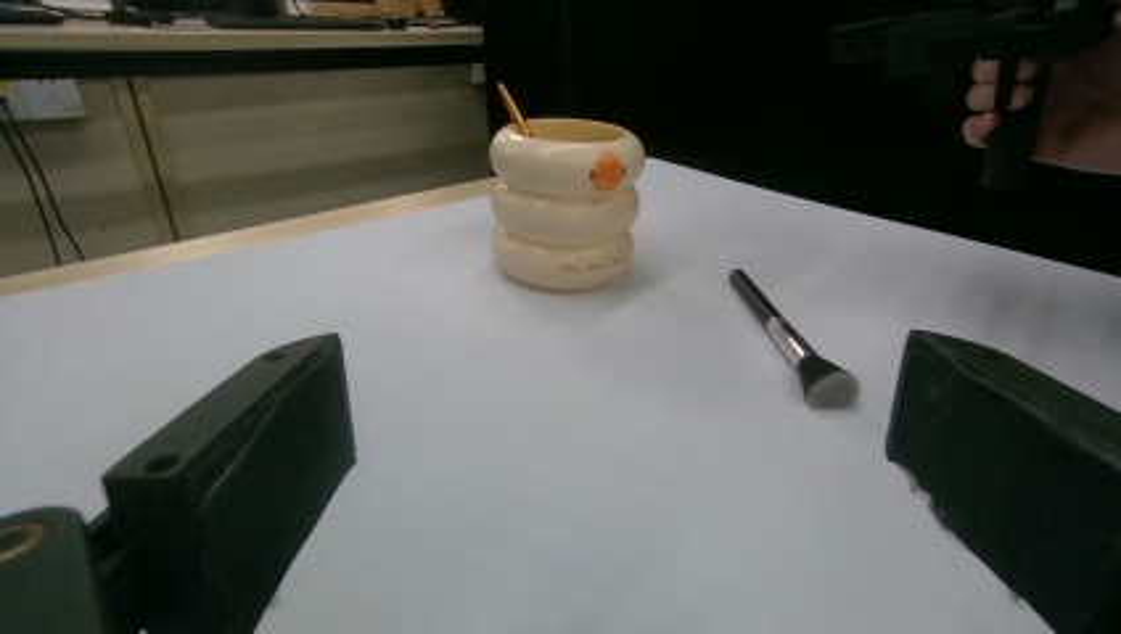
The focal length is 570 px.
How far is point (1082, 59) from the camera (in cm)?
34.5
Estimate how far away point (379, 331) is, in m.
0.332
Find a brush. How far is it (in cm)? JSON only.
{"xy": [791, 342], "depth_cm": 32.5}
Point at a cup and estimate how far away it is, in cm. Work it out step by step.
Location: (567, 202)
Endpoints: (490, 204), (638, 204)
Apparent span = 638 - 490 = 148 px
Real span ≈ 9.8 cm
Depth = focal length * real span / apparent span = 570 * 9.8 / 148 = 37.7 cm
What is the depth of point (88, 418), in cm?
25.3
